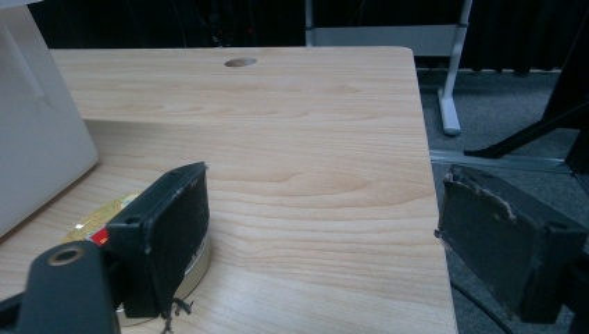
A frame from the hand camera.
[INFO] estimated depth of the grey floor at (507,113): 1518 mm
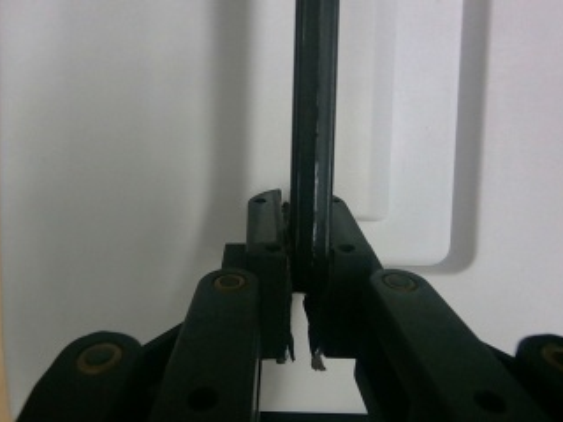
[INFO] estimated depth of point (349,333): 82 mm
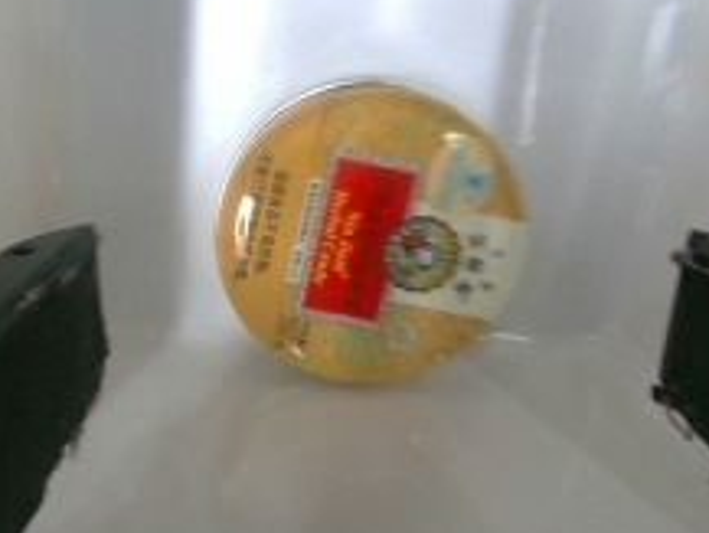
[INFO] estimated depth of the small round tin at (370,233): 186 mm
